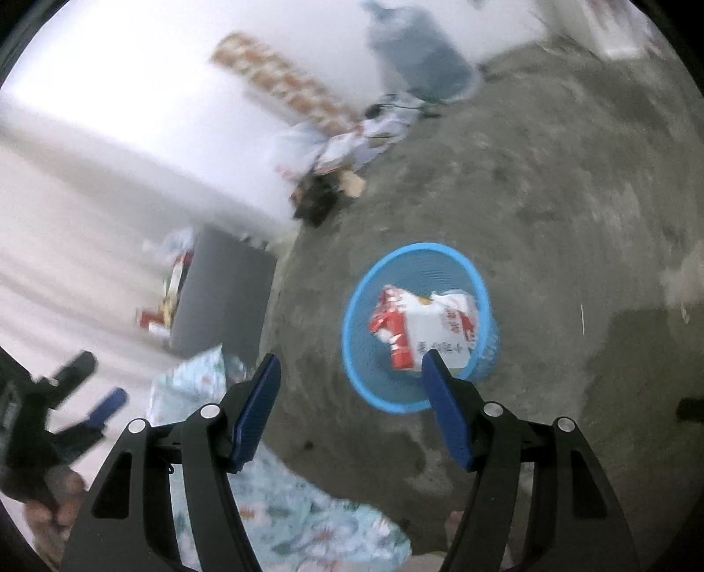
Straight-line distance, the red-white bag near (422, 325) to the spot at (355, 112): 1.096 metres.
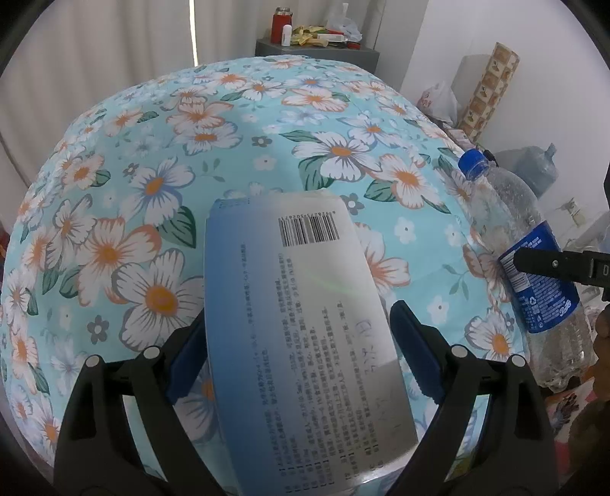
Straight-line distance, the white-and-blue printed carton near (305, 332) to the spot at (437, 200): 0.181 metres.
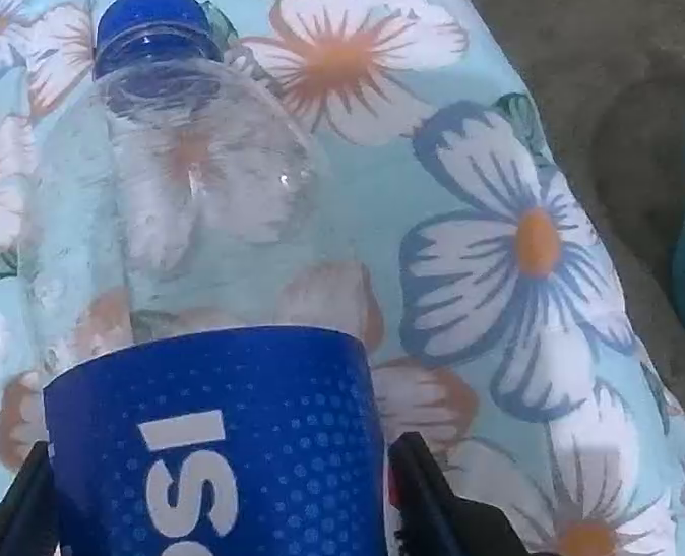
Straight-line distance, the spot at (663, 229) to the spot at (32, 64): 0.632 metres.
